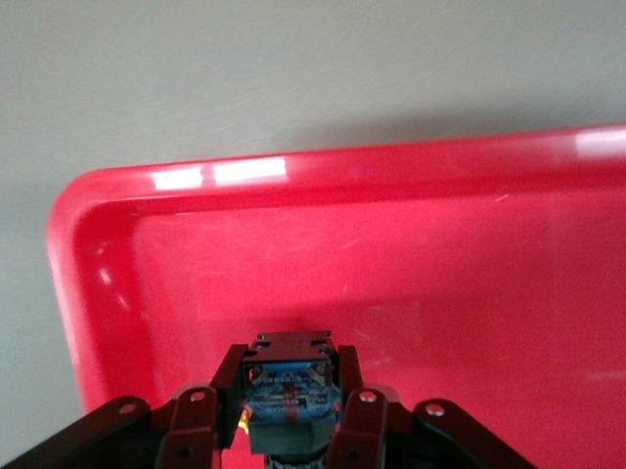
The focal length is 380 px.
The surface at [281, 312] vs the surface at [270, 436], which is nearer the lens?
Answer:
The surface at [270, 436].
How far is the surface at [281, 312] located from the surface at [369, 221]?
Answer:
~6.3 centimeters.
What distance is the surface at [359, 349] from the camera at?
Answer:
~18.6 centimeters.
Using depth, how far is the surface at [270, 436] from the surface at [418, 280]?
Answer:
~9.1 centimeters.
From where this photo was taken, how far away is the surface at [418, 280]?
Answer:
~17.5 centimeters.
